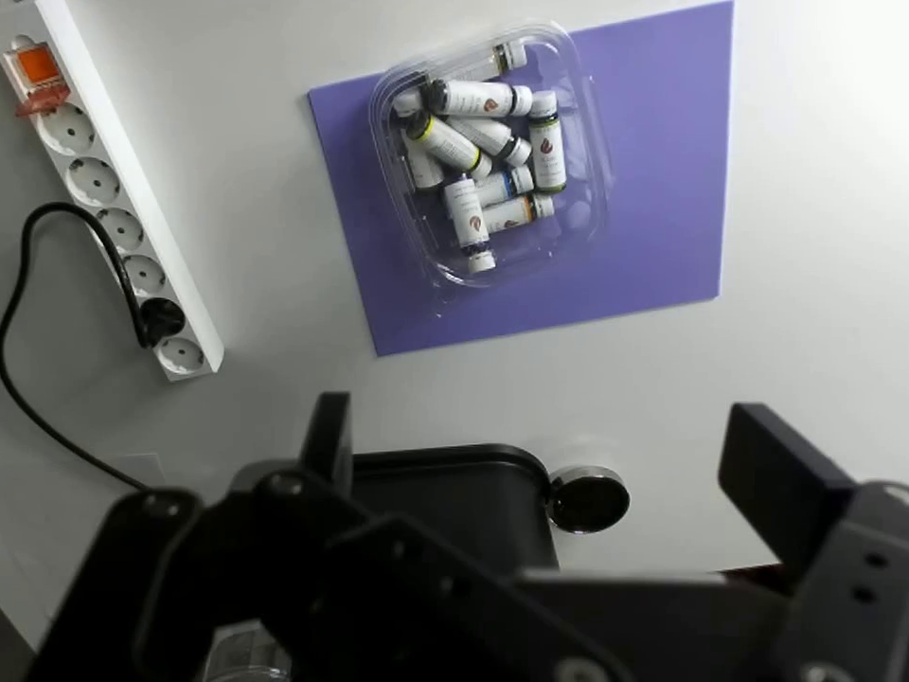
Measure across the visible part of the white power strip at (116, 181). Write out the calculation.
Real span: about 5.6 cm
Edge pixels: (76, 203), (141, 169)
Apparent span = sqrt((141 - 76)^2 + (203 - 169)^2) = 73 px
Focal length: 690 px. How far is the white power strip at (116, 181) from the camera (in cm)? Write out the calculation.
Depth = focal length * real span / apparent span = 690 * 5.6 / 73 = 52.9 cm
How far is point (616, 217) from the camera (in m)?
0.607
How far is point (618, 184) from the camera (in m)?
0.589
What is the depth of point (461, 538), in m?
0.653
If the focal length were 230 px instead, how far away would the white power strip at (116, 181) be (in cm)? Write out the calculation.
Depth = focal length * real span / apparent span = 230 * 5.6 / 73 = 17.6 cm
